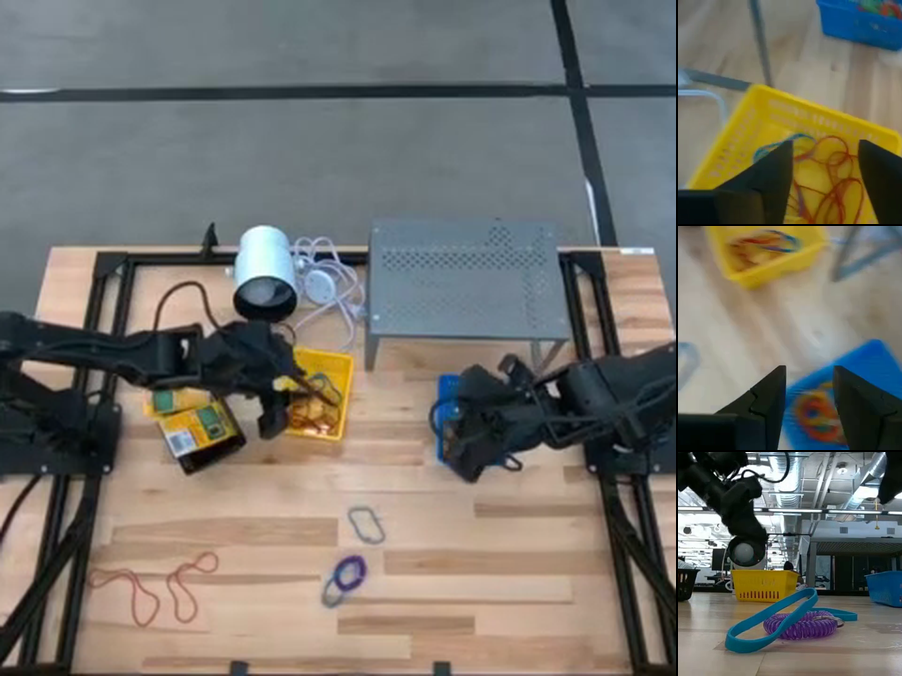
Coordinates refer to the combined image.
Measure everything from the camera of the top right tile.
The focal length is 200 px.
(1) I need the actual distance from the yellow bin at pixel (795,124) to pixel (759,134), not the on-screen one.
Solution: About 4.3 cm.
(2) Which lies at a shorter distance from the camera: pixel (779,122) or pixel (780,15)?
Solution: It's pixel (779,122).
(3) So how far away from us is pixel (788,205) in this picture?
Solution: About 19.7 cm from the camera.
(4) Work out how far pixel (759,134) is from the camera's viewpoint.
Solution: 23.4 cm or so.
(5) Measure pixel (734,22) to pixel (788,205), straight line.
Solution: Just about 29.6 cm.
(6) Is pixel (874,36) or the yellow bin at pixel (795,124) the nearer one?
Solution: Looks like the yellow bin at pixel (795,124).
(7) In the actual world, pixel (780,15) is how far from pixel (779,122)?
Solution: 21.1 cm
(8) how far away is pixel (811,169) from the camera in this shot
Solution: 21.6 cm or so.
